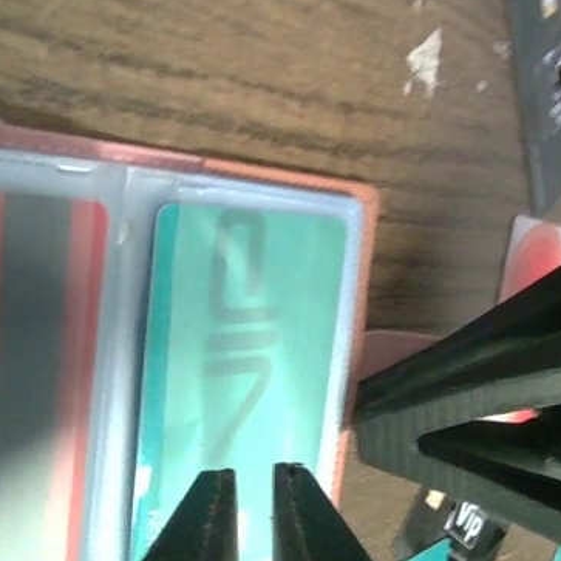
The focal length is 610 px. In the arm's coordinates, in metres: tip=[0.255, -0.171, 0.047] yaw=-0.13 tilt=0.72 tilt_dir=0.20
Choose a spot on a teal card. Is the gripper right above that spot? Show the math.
Teal card: pixel (243, 328)
Spot straight below the gripper: (136, 424)
Gap right in the image ~ 0.028 m
Gap up in the image ~ 0.016 m
Image right, in the arm's axes = (cos(yaw), sin(yaw)) = (cos(-0.13), sin(-0.13)) = (0.992, -0.130)
Image up, in the arm's axes = (-sin(yaw), cos(yaw)) = (0.130, 0.992)
Move = gap right * image right + gap up * image up = 0.028 * (0.992, -0.130) + 0.016 * (0.130, 0.992) = (0.030, 0.012) m
Target = tip + move = (0.255, -0.171) + (0.030, 0.012) = (0.285, -0.159) m
Length of the move = sqrt(0.030**2 + 0.012**2) = 0.032 m
Lined up (within 0.02 m)? 0.032 >= 0.02, so no
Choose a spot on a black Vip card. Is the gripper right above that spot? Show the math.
Black Vip card: pixel (546, 0)
Spot straight below the gripper: (136, 424)
Gap right in the image ~ 0.169 m
Gap up in the image ~ 0.105 m
Image right, in the arm's axes = (cos(yaw), sin(yaw)) = (cos(-0.13), sin(-0.13)) = (0.992, -0.130)
Image up, in the arm's axes = (-sin(yaw), cos(yaw)) = (0.130, 0.992)
Move = gap right * image right + gap up * image up = 0.169 * (0.992, -0.130) + 0.105 * (0.130, 0.992) = (0.181, 0.082) m
Target = tip + move = (0.255, -0.171) + (0.181, 0.082) = (0.436, -0.089) m
Length of the move = sqrt(0.181**2 + 0.082**2) = 0.199 m
Lined up (within 0.02 m)? 0.199 >= 0.02, so no
